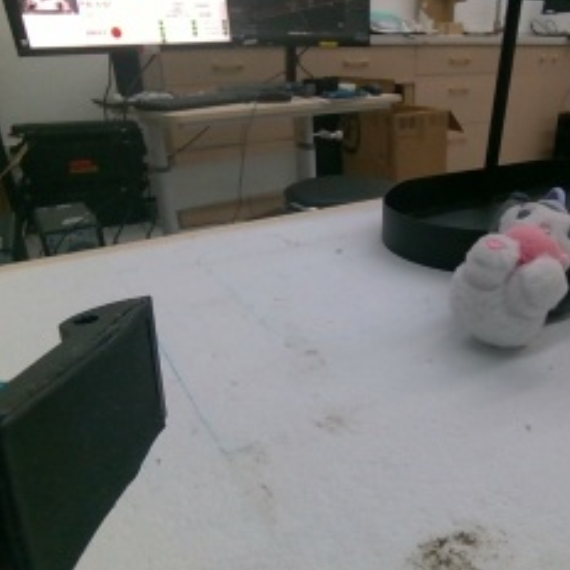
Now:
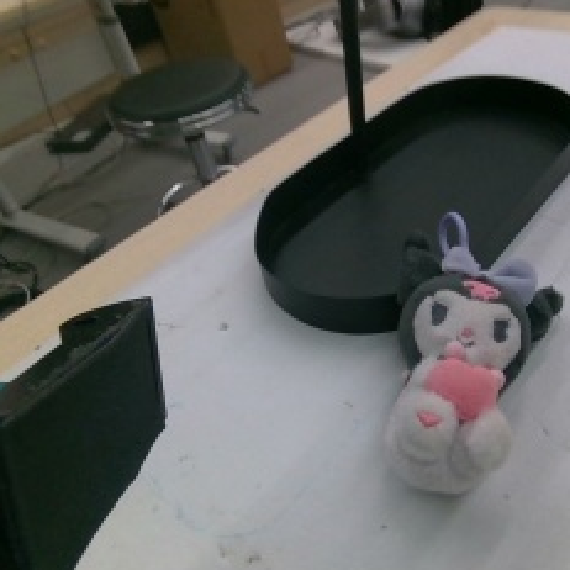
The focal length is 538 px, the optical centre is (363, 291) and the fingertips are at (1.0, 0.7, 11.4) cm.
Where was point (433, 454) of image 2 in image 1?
[492, 275]
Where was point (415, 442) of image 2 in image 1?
[478, 260]
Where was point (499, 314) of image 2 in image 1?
out of view
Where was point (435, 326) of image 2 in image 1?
[518, 220]
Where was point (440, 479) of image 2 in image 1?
[493, 311]
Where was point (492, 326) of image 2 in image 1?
[568, 228]
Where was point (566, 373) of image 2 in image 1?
out of view
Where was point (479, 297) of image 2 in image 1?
[562, 214]
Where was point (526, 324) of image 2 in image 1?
out of view
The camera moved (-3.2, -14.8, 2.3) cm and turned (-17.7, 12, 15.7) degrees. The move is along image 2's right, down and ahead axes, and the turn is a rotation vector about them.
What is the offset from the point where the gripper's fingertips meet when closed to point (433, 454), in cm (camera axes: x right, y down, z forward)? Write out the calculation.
Same point in image 1: (492, 275)
Lens distortion: small
Corrected for the turn = (492, 275) rotated by (17.7, -12, -15.7) degrees = (349, 85)
Parallax in y = 85 − 454 = -369 px
Pixels from centre = 85 − 291 = -206 px
Depth = (focal length × move down − pixels from centre × move ahead) / parallax = (538 × (-14.8) − (-206) × 2.3) / (-369) = (-7962.4 − (-473.8)) / (-369) = -7488.6 / (-369) = 20.3 cm
Right of the camera = (x − centre x) × depth / focal length = (433 − 363) × 20.3 / 538 = 2.6 cm
Down from the camera = (y − centre y) × depth / focal length = (454 − 291) × 20.3 / 538 = 6.2 cm
Offset = (right, down, depth) − fingertips = (2.6, 6.2, 20.3) − (1.0, 0.7, 11.4) = (1.6, 5.5, 8.9) cm
Is that point where the fingertips would close? no
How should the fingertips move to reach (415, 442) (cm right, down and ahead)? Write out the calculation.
Same point in image 1: (478, 260)
Lens distortion: small
Corrected for the turn = (478, 260) rotated by (17.7, -12, -15.7) degrees = (331, 72)
Parallax in y = 72 − 442 = -370 px
Pixels from centre = 72 − 291 = -219 px
Depth = (focal length × move down − pixels from centre × move ahead) / parallax = (538 × (-14.8) − (-219) × 2.3) / (-370) = (-7962.4 − (-503.7)) / (-370) = -7458.7 / (-370) = 20.2 cm
Right of the camera = (x − centre x) × depth / focal length = (415 − 363) × 20.2 / 538 = 2.0 cm
Down from the camera = (y − centre y) × depth / focal length = (442 − 291) × 20.2 / 538 = 5.7 cm
Offset = (right, down, depth) − fingertips = (2.0, 5.7, 20.2) − (1.0, 0.7, 11.4) = (1.0, 5.0, 8.8) cm
Is that point where the fingertips would close? no
